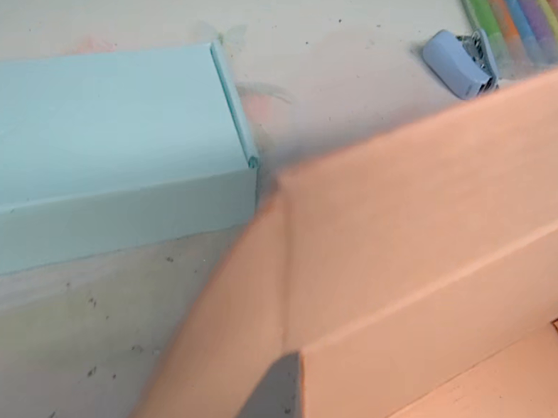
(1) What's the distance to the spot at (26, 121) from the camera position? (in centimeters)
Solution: Around 25.8 cm
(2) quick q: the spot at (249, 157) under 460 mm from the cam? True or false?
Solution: True
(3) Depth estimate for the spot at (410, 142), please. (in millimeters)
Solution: Around 53 mm
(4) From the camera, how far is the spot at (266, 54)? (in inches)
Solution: Around 15.0 in
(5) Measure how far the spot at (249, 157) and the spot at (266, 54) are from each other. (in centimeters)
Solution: Around 15.2 cm
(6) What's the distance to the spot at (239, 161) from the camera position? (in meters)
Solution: Around 0.257 m
